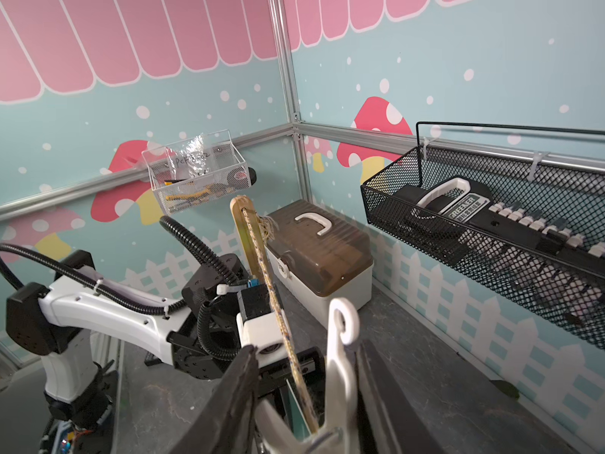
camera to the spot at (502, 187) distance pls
Close to 38.4 centimetres.
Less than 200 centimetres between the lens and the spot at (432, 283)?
Yep.
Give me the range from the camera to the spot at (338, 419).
Maybe 8.3 centimetres.
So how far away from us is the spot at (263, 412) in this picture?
The depth is 9.0 centimetres.
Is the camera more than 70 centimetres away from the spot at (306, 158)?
Yep.
